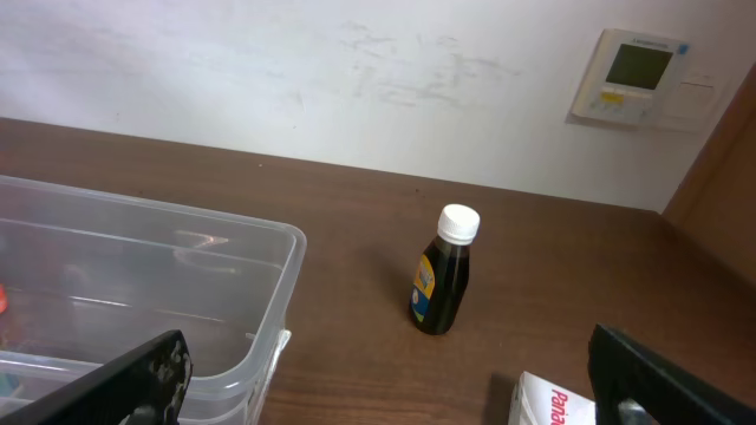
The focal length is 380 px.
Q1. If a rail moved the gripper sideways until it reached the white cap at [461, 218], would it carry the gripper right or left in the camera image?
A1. right

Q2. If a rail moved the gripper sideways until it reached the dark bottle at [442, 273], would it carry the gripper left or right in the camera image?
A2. right

